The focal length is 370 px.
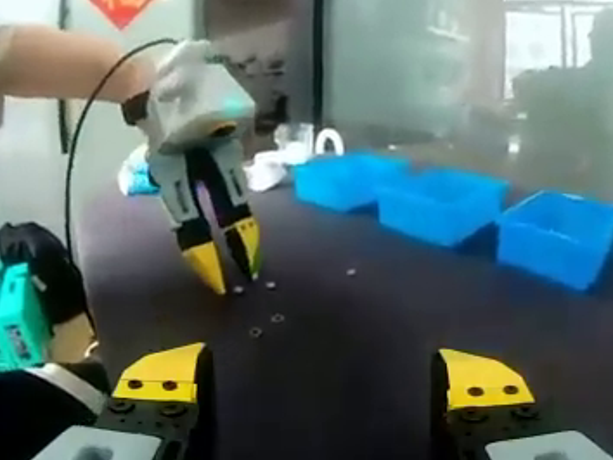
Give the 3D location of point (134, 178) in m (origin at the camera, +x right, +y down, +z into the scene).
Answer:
(-0.308, -0.083, 0.599)

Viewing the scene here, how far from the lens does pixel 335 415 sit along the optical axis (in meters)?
0.19

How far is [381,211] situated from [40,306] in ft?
4.82

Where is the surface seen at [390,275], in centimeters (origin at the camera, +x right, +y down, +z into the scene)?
(7.8, 4.4, 33.6)

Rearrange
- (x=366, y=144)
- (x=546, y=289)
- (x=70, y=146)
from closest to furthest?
(x=546, y=289) → (x=366, y=144) → (x=70, y=146)

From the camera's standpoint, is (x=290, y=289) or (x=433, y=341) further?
(x=290, y=289)

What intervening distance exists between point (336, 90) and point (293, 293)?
81.2 centimetres

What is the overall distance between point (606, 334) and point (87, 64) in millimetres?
497

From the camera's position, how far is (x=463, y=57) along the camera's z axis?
641 mm

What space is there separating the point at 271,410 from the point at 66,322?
5.294ft

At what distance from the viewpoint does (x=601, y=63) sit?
418 mm

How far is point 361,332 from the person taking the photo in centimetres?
26.2

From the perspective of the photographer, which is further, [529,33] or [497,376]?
[529,33]

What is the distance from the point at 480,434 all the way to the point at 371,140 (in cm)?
92.5

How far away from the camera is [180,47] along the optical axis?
238 mm

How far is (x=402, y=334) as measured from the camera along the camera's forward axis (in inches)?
10.04

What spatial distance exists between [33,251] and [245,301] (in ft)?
4.84

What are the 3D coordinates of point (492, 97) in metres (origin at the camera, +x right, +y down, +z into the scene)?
(0.367, -0.253, 0.622)

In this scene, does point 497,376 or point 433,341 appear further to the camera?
point 433,341

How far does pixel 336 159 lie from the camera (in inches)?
25.40

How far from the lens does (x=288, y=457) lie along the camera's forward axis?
0.17 metres

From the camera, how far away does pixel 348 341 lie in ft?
0.83

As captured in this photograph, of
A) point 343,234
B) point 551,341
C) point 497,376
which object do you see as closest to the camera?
point 497,376
